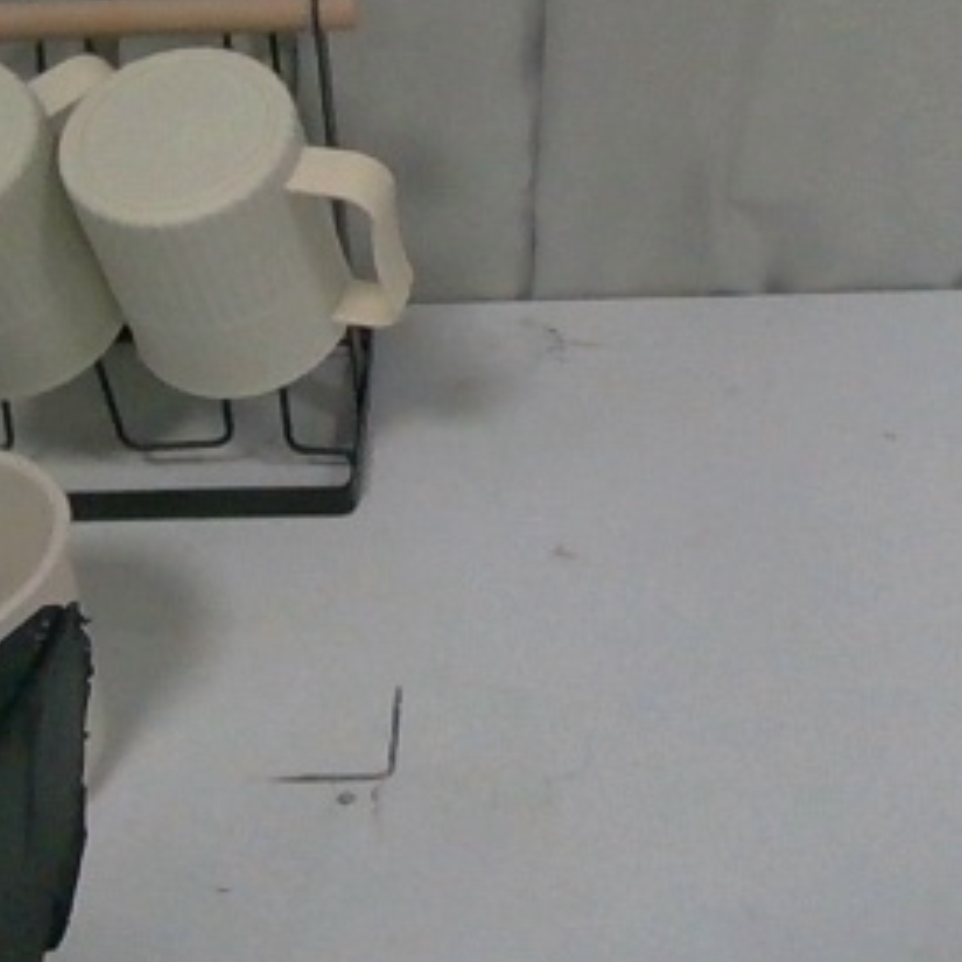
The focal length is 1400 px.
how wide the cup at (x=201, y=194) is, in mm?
89 mm
